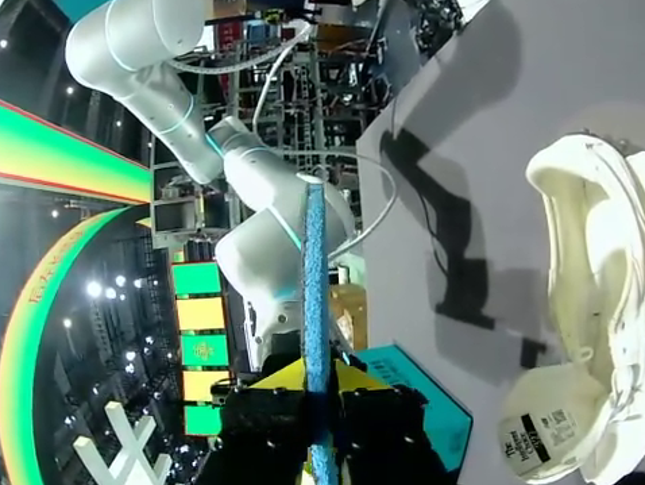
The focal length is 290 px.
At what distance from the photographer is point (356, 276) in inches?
152.44

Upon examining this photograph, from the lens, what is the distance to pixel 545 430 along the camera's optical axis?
0.100 metres

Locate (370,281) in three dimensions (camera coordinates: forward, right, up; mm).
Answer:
(901, 153, -125)

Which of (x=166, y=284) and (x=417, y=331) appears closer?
(x=417, y=331)

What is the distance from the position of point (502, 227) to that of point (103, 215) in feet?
20.314

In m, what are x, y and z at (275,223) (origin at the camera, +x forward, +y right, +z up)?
(0.329, -0.054, 0.022)

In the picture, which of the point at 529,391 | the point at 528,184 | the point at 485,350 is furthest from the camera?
the point at 485,350

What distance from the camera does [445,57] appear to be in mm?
367

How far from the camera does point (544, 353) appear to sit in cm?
23.1

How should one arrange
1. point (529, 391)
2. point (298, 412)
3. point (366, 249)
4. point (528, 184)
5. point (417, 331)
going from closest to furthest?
1. point (298, 412)
2. point (529, 391)
3. point (528, 184)
4. point (417, 331)
5. point (366, 249)

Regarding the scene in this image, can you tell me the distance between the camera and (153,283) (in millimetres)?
6309

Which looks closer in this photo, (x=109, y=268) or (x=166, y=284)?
(x=109, y=268)

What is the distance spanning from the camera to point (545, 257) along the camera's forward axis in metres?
0.238

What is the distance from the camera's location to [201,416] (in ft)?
19.525

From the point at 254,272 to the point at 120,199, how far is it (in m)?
6.037

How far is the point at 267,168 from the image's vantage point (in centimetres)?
41.1

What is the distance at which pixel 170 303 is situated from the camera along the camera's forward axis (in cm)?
648.7

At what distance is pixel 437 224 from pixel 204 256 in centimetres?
672.7

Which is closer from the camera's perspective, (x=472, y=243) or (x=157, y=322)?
(x=472, y=243)

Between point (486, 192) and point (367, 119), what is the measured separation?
2361 millimetres

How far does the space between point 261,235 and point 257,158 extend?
0.591ft

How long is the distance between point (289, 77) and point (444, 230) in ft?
8.674

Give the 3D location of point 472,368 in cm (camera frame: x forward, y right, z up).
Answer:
(37.1, 23.4, -19.4)
